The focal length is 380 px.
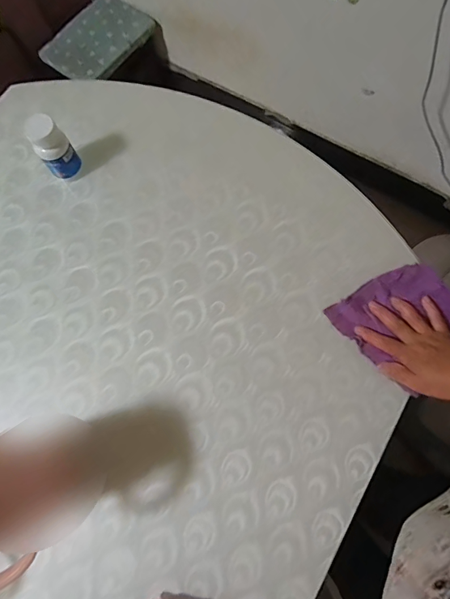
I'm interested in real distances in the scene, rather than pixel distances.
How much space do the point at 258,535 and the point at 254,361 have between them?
22.6 cm

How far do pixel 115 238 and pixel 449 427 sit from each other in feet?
2.984

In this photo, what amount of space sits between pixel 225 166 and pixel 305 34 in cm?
75.0

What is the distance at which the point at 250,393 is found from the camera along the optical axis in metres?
0.549

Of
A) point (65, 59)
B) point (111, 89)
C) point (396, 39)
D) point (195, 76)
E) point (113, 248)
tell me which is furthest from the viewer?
point (195, 76)

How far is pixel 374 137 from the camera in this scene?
125.5 centimetres

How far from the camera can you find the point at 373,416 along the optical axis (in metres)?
0.540

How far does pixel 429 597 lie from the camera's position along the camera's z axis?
25.8 cm

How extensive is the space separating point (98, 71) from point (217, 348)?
1192 millimetres

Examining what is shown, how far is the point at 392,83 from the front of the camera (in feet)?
3.481

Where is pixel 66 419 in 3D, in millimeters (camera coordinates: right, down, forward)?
(-206, 157, 493)

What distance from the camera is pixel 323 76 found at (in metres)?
1.178

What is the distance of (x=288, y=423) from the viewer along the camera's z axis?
53.9 cm

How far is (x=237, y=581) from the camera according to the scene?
486 mm

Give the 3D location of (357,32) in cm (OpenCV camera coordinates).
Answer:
(34.8, -69.9, 101.1)

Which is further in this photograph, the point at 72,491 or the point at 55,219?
the point at 55,219

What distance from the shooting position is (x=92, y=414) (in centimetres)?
53.3

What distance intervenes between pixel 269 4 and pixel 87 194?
870 mm

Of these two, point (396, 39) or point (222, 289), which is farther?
point (396, 39)

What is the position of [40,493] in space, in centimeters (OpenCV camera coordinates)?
(-20.3, 21.4, 41.6)

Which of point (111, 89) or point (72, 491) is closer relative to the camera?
point (72, 491)

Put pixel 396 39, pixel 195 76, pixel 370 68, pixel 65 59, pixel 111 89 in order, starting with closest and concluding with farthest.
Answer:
pixel 111 89 → pixel 396 39 → pixel 370 68 → pixel 65 59 → pixel 195 76

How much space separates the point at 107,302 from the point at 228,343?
0.643 ft
